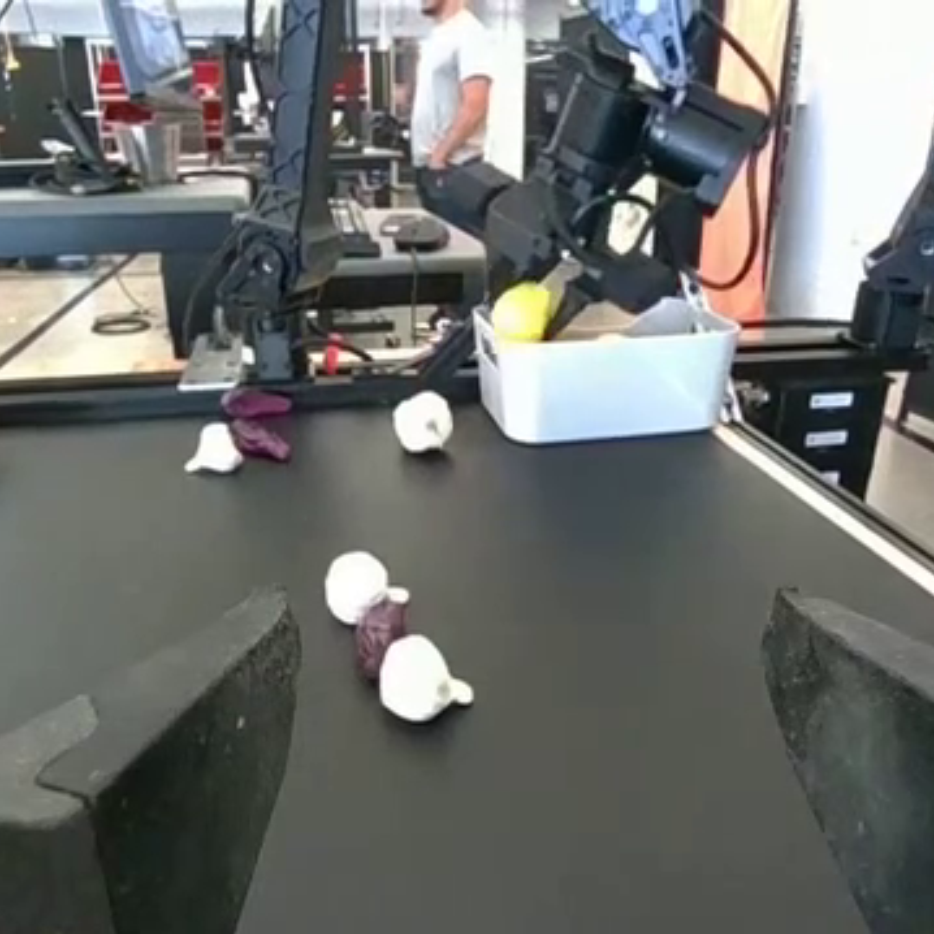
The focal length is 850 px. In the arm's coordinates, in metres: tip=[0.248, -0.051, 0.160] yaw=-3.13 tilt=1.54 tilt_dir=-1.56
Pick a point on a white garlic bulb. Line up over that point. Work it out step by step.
White garlic bulb: at (420, 688)
Spot straight below the gripper: below the picture
Gap right in the picture ≈ -0.026 m
Gap up in the picture ≈ 0.196 m
Picture right, in the arm's axes = (cos(yaw), sin(yaw)) = (cos(-3.13), sin(-3.13)) = (-1.000, -0.012)
Picture up, in the arm's axes = (-sin(yaw), cos(yaw)) = (0.012, -1.000)
Move = gap right · picture right + gap up · picture up = -0.026 · (-1.000, -0.012) + 0.196 · (0.012, -1.000) = (0.028, -0.196) m
Target = tip + move = (0.248, -0.051) + (0.028, -0.196) = (0.276, -0.247) m
Length of the move = √(0.028² + (-0.196)²) = 0.198 m
Lined up before moving (within 0.02 m)? 0.198 ≥ 0.02, so no
